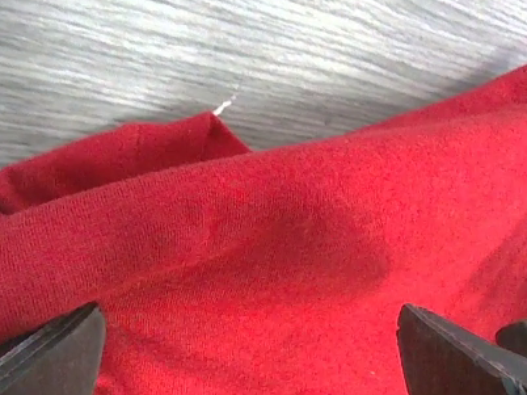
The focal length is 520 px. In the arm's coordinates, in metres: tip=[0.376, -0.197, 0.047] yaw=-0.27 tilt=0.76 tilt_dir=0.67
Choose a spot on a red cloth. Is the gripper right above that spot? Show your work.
Red cloth: pixel (249, 276)
Going straight down, the gripper lands at: (235, 306)
Error right in the image: about 0.003 m
Error up in the image: about 0.010 m
Image right, in the arm's axes = (cos(yaw), sin(yaw)) = (cos(-0.27), sin(-0.27)) = (0.964, -0.267)
Image up, in the arm's axes = (-sin(yaw), cos(yaw)) = (0.267, 0.964)
Move = error right * image right + error up * image up = 0.003 * (0.964, -0.267) + 0.010 * (0.267, 0.964) = (0.006, 0.009) m
New position = tip + move = (0.376, -0.197) + (0.006, 0.009) = (0.382, -0.188) m
Length of the move = sqrt(0.006^2 + 0.009^2) = 0.011 m
Lined up (within 0.02 m)? 0.011 < 0.02, so yes
